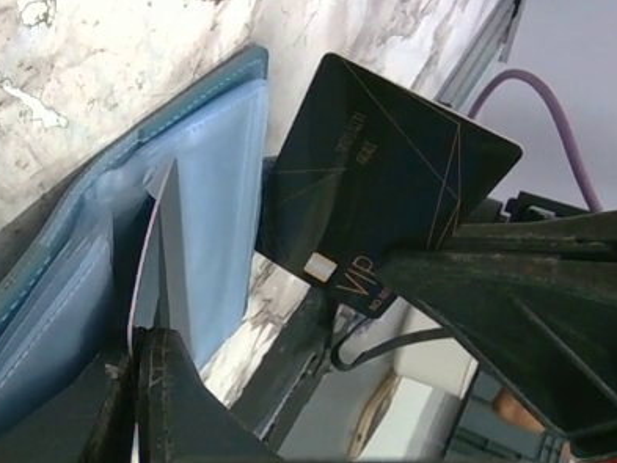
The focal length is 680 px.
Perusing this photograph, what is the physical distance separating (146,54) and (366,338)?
15.33 inches

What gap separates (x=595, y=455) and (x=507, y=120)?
558mm

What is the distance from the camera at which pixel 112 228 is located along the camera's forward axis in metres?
0.138

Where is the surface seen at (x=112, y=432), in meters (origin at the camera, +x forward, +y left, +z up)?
(0.084, 0.025, -0.026)

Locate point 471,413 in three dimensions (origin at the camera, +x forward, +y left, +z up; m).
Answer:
(2.628, -0.581, -0.671)

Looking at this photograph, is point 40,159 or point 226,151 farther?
point 226,151

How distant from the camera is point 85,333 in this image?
134 mm

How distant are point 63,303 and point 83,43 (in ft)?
0.161

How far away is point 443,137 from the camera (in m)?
0.185

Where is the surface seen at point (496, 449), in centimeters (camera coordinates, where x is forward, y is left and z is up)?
(253.0, -64.6, -77.1)

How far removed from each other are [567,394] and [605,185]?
1.850ft

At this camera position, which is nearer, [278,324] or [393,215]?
[393,215]

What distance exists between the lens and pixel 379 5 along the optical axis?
29.0 cm

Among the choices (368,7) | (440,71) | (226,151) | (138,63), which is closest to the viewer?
(138,63)

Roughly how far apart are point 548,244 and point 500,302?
0.068 feet

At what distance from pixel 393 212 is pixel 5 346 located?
12.2 cm

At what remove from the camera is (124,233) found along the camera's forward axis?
0.143 m

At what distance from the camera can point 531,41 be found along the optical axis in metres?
0.704

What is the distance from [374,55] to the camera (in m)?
0.311

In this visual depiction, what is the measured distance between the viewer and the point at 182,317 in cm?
18.9

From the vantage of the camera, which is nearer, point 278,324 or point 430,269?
point 430,269

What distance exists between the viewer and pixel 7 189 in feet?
0.376

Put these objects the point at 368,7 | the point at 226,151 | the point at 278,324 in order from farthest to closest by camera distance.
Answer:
the point at 278,324, the point at 368,7, the point at 226,151
